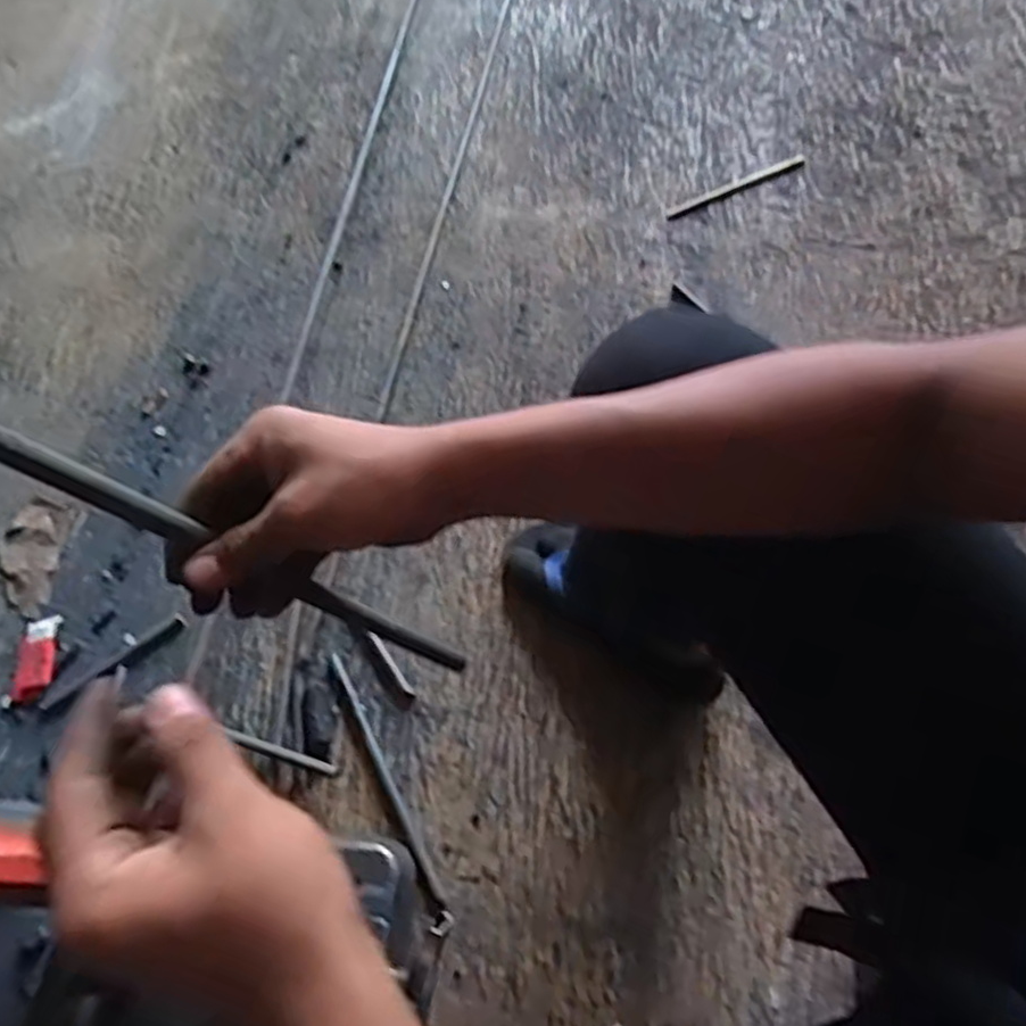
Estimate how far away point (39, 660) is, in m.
0.83
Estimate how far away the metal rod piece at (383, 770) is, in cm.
78.2
